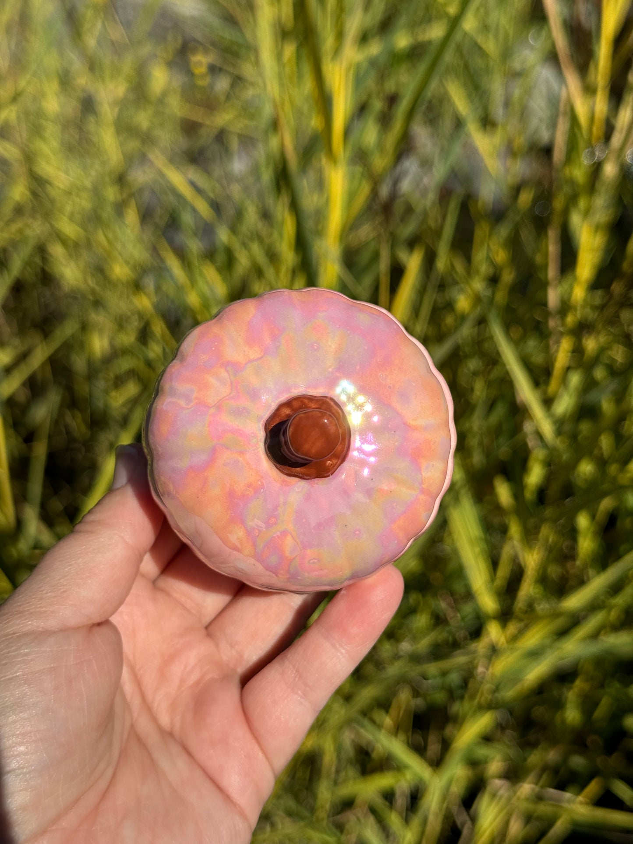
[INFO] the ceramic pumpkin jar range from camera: 23.5 cm.
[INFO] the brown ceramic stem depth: 23.5 cm.
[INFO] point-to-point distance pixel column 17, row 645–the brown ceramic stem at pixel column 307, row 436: 10.2 cm.
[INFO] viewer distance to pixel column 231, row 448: 24.9 cm.
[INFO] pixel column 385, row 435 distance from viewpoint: 25.3 cm.
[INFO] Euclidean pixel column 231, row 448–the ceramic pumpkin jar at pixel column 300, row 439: 2.3 cm.
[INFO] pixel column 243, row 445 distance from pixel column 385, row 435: 3.8 cm.
